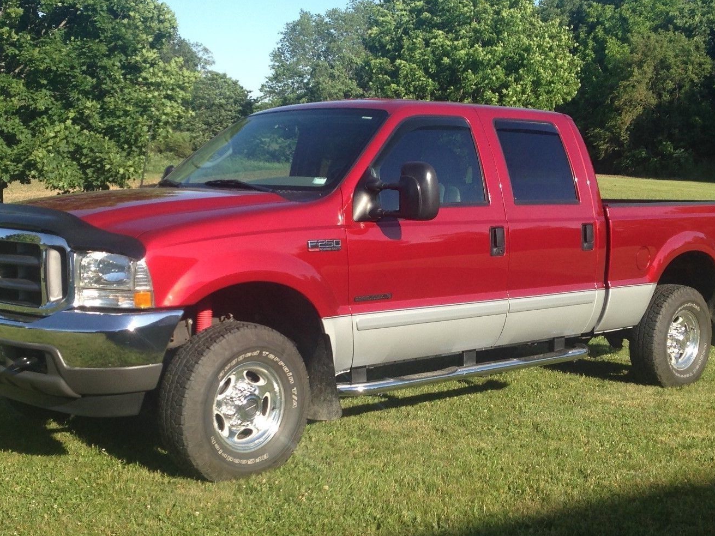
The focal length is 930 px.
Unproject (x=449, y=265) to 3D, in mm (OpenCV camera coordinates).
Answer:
(583, -17, 5895)

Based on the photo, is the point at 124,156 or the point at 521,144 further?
the point at 124,156

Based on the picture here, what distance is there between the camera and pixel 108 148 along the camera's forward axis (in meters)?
23.3

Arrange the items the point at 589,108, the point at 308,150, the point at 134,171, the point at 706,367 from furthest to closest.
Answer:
1. the point at 589,108
2. the point at 134,171
3. the point at 706,367
4. the point at 308,150

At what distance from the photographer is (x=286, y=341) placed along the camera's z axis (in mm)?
5162

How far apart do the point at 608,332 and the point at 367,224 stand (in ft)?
9.27

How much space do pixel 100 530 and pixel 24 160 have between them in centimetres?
1922

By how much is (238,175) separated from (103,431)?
73.6 inches

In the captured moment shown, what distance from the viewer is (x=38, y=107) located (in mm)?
22113

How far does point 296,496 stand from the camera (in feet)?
15.7

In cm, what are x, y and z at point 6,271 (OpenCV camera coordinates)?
(-189, 2, 499)

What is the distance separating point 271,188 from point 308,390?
4.18ft

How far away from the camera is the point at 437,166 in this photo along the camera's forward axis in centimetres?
610

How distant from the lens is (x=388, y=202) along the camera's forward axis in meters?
5.63

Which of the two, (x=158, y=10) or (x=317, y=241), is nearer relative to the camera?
(x=317, y=241)

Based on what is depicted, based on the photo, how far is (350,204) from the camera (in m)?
5.45

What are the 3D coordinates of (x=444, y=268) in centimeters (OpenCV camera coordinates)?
(55, 0, 587)

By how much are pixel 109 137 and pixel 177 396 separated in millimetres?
20481

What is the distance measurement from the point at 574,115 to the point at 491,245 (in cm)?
5901

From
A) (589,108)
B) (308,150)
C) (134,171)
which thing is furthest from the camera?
(589,108)

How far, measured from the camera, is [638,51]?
57961 millimetres

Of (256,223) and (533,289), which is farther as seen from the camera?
(533,289)

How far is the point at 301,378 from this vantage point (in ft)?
17.1
